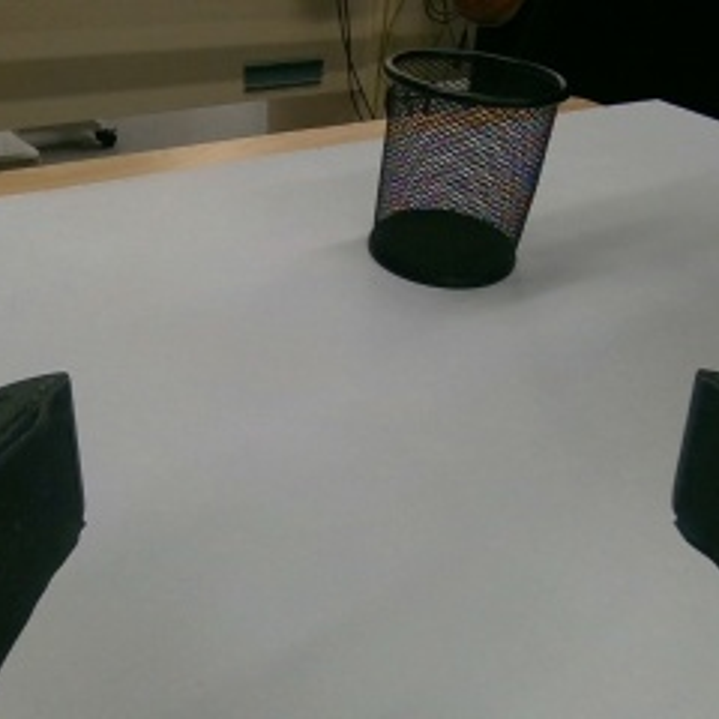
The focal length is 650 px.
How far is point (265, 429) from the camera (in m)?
0.25
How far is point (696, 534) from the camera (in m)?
0.09
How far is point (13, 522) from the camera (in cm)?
7.3
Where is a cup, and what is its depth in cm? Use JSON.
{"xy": [471, 100], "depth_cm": 28.4}
